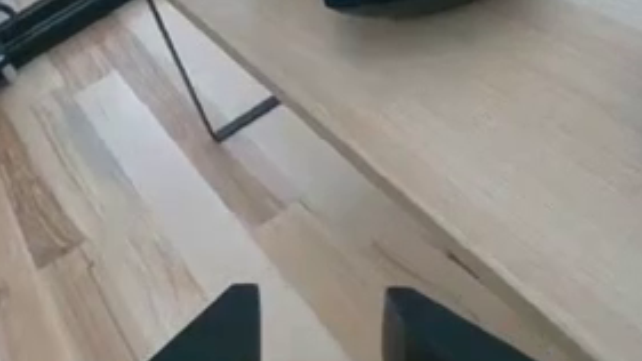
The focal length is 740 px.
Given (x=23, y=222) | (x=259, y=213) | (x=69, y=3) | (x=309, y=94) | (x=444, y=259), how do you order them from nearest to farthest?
(x=309, y=94), (x=444, y=259), (x=259, y=213), (x=23, y=222), (x=69, y=3)

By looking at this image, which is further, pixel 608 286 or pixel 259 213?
pixel 259 213

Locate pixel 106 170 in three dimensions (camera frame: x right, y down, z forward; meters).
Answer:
(-0.165, -0.008, 0.553)

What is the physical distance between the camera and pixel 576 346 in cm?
19.9

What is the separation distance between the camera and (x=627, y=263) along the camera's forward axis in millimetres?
210

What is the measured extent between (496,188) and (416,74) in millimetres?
70

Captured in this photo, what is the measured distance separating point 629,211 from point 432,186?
60mm

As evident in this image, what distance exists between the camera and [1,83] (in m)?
0.695

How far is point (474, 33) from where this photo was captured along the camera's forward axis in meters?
0.300

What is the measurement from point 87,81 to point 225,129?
0.182 metres

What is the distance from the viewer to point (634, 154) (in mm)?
235

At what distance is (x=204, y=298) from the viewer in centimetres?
43.9

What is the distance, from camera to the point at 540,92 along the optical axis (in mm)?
266

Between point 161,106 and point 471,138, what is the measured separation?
0.379 meters

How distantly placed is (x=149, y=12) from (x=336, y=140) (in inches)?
18.89

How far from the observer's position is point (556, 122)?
0.254m

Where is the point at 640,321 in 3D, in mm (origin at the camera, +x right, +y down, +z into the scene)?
(82, 37, 198)

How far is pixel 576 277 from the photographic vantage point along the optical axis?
21.2 cm

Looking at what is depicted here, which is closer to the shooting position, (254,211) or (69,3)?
(254,211)

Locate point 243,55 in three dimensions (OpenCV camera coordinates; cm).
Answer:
(-3.6, -5.7, 33.9)

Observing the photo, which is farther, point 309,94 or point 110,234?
point 110,234

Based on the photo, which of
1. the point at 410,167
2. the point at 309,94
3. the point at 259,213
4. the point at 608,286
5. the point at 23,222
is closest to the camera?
the point at 608,286

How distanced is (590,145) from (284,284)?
22.8cm
